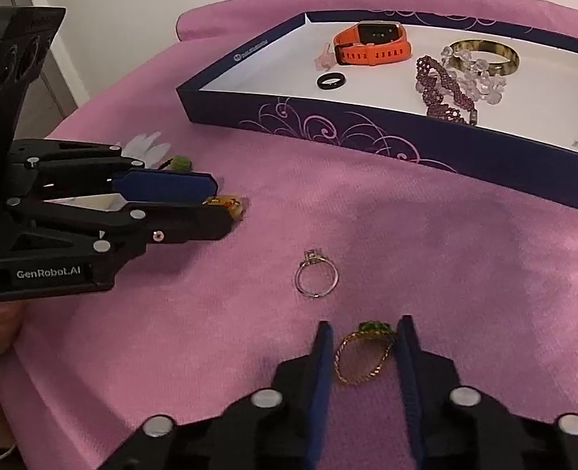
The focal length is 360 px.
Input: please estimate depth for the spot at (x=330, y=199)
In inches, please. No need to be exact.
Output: 7 in
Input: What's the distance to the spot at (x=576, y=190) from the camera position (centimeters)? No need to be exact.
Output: 12 cm
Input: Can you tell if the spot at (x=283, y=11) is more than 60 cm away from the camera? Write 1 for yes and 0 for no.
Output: 0
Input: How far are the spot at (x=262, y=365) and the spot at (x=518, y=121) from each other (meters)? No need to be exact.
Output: 0.20 m
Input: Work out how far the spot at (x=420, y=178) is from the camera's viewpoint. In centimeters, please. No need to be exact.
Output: 17 cm
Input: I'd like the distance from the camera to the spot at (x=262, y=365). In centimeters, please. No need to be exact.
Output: 13 cm
